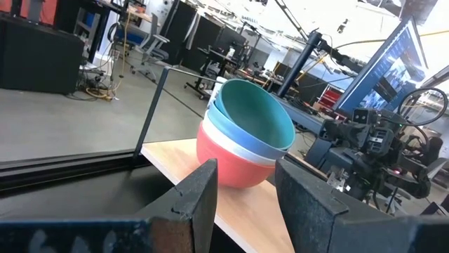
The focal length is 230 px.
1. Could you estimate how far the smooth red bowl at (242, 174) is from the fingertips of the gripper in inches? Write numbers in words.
nine inches
